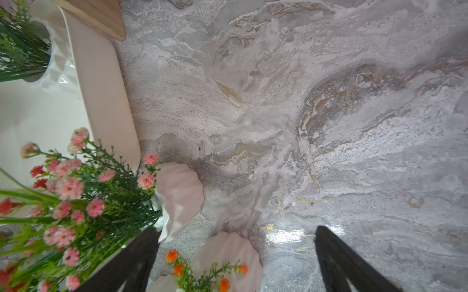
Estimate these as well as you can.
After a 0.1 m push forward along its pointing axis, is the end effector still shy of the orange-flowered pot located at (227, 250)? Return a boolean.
false
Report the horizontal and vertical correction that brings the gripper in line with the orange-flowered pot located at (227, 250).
left: 0.009 m / down: 0.104 m
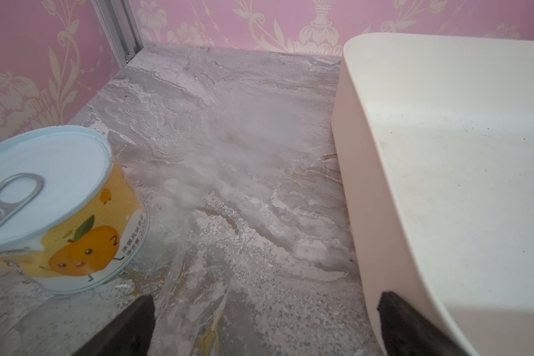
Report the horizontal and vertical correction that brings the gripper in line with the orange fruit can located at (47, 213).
left: 0.104 m / up: 0.023 m
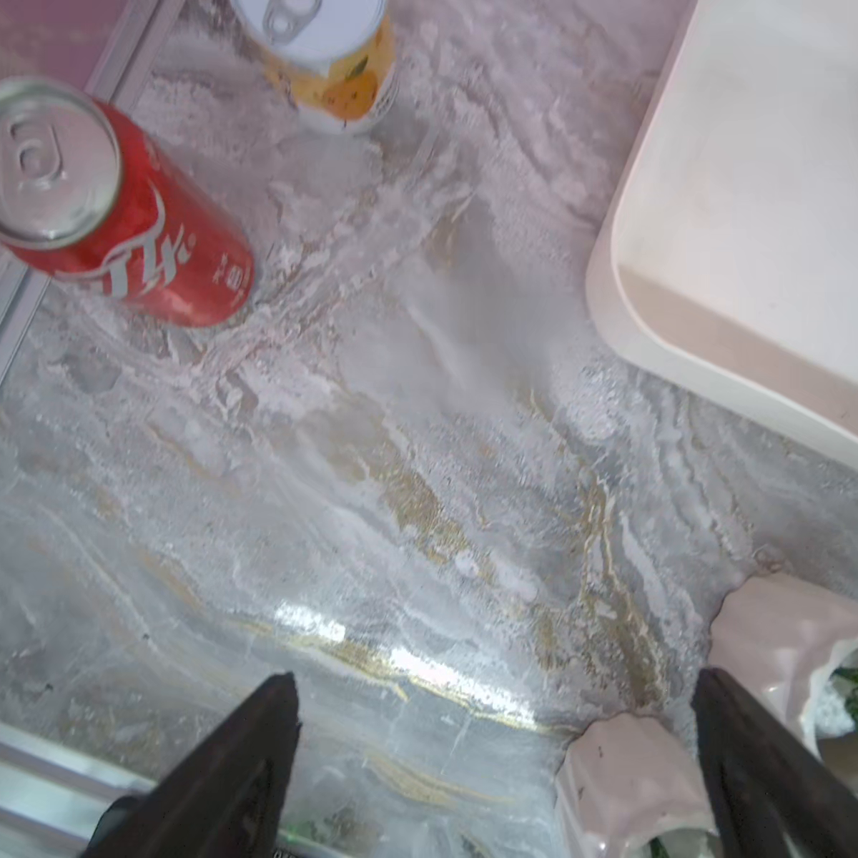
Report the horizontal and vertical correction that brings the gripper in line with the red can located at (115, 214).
left: 0.136 m / up: 0.072 m
